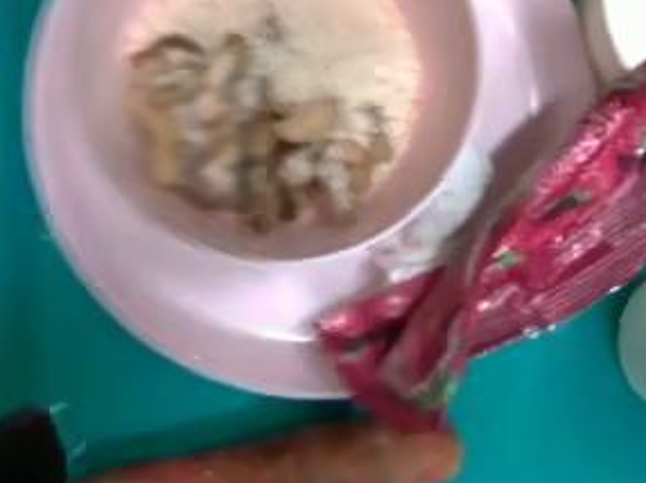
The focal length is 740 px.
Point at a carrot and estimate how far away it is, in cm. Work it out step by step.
Pixel: (344, 459)
Edge pixels: (87, 481), (461, 449)
Size in pixels = √((461 - 87)² + (481 - 449)²) = 375 px
Physical size ≈ 12.0 cm
Distance from the camera = focal length × physical size / size in pixels = 740 × 12.0 / 375 = 23.7 cm
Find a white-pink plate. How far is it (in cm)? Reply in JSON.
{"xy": [222, 312], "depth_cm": 23.5}
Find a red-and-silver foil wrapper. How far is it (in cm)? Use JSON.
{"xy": [608, 208], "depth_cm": 21.2}
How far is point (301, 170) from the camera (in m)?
0.229
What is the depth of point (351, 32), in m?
0.247
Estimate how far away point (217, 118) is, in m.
0.225
